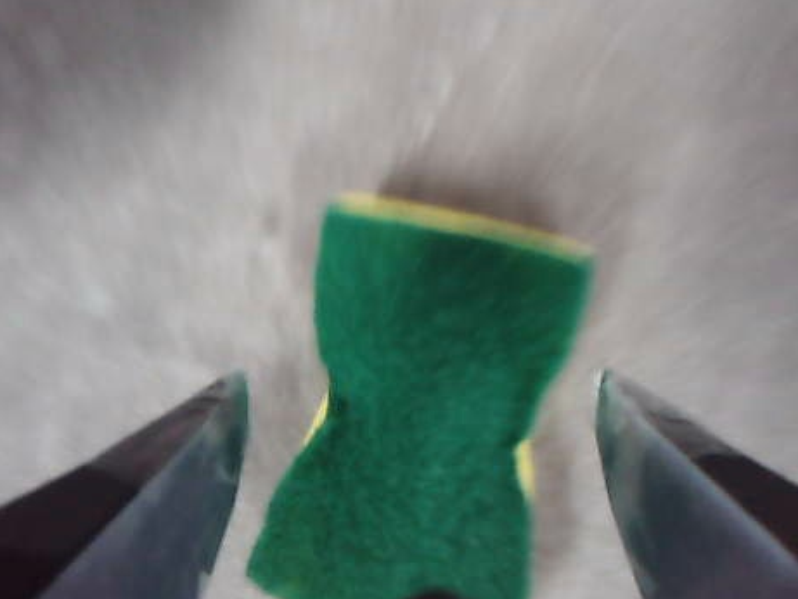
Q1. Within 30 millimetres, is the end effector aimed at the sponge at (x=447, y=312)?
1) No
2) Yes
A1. 2

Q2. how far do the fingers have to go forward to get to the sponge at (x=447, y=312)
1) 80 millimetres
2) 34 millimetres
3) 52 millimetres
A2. 3

